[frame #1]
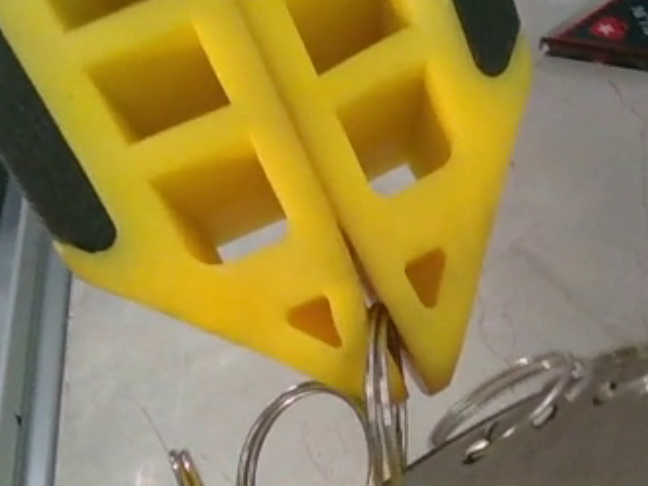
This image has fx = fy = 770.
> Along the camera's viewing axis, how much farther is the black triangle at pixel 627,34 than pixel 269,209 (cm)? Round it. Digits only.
25
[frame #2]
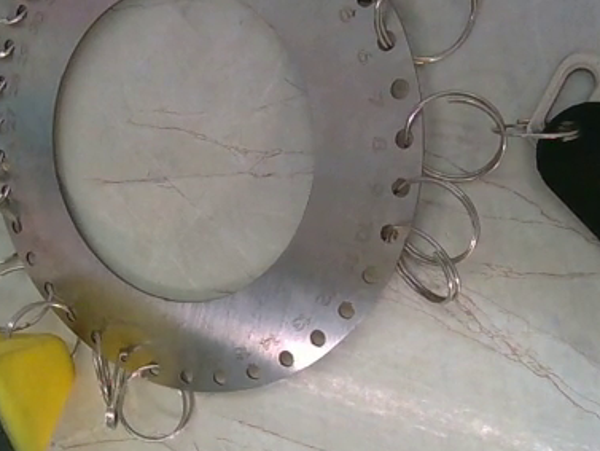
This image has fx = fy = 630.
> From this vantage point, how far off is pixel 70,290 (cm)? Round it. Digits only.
20
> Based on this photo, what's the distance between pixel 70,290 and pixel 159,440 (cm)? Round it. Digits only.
5
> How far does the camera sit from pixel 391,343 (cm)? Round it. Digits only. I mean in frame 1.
8
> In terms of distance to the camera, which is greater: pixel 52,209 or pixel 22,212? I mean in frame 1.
pixel 22,212
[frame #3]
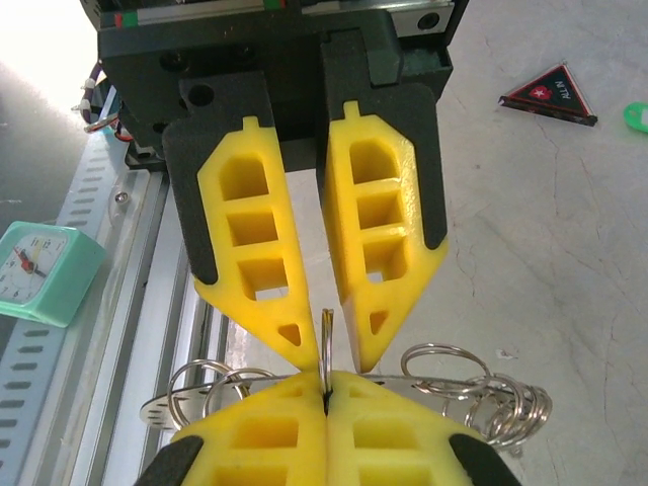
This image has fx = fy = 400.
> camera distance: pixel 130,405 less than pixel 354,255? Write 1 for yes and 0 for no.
0
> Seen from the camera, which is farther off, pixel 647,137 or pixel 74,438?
pixel 647,137
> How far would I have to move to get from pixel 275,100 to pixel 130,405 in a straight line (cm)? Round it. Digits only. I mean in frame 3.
21
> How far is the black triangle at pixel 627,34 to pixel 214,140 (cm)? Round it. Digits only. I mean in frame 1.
31
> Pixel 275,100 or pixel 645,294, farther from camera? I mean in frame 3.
pixel 645,294
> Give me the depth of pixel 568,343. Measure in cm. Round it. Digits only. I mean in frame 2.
14
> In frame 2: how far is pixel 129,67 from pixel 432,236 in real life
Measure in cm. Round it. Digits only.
10
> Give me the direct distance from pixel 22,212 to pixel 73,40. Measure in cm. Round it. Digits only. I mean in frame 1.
28
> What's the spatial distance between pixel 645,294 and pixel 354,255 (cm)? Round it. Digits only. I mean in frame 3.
23
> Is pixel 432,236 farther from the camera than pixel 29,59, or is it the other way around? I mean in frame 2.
pixel 29,59
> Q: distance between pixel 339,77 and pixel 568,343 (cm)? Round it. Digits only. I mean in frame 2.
8
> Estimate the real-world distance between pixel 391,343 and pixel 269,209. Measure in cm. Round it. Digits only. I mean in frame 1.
2
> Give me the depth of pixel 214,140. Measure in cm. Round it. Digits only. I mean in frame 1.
7
